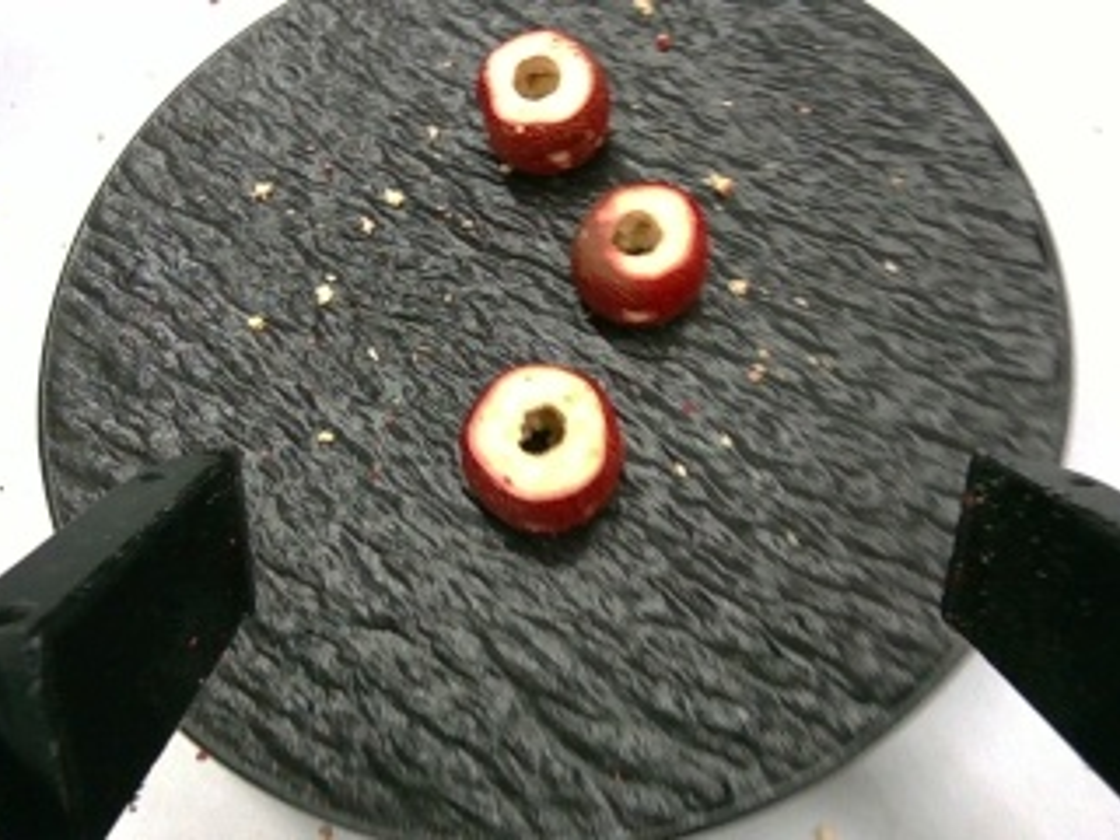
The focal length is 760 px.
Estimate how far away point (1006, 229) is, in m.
0.150
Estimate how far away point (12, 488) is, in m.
0.179
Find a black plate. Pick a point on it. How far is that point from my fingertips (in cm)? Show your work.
Where the fingertips would meet: at (587, 463), depth ≈ 11.2 cm
Black plate: at (838, 666), depth ≈ 12.7 cm
Ahead = object depth − fingertip depth = 12.7 − 11.2 = 1.5 cm
Right of the fingertips ≈ 4.3 cm
Down from the fingertips ≈ 3.5 cm
Total distance = √(ahead² + right² + down²) = √(1.5² + 4.3² + 3.5²) = 5.7 cm
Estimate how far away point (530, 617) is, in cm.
14.3
